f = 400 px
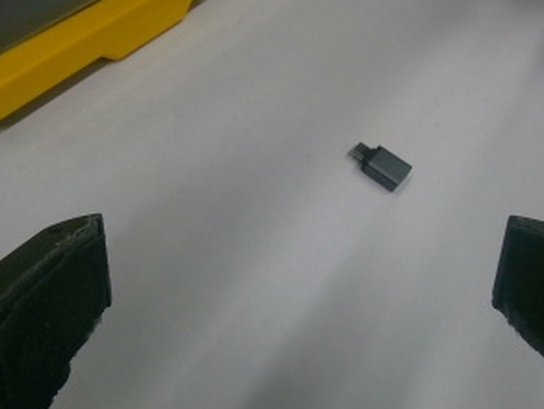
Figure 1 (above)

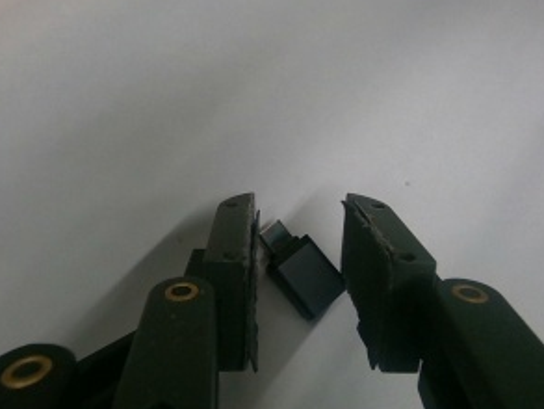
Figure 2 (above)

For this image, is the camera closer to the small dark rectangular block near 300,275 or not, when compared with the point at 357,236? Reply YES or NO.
NO
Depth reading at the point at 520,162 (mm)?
148
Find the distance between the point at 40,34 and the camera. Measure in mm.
128
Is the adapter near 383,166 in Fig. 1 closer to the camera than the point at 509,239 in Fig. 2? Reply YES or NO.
NO
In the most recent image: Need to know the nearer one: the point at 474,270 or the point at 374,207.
point at 374,207
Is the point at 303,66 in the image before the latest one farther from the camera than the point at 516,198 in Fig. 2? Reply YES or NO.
YES
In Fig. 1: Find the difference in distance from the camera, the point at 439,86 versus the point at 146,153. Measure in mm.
47
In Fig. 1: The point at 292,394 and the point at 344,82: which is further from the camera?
point at 344,82
